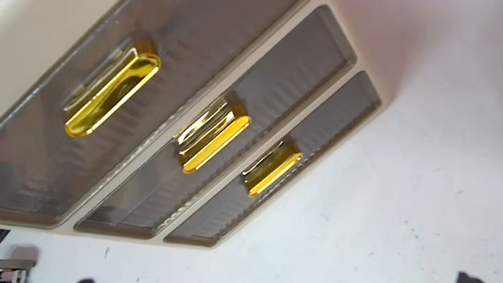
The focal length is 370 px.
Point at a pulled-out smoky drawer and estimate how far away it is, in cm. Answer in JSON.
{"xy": [312, 55], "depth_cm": 22.0}
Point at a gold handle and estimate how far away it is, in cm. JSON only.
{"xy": [135, 62], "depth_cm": 16.6}
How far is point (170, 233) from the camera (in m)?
0.280
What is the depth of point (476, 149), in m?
0.283
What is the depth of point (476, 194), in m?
0.272
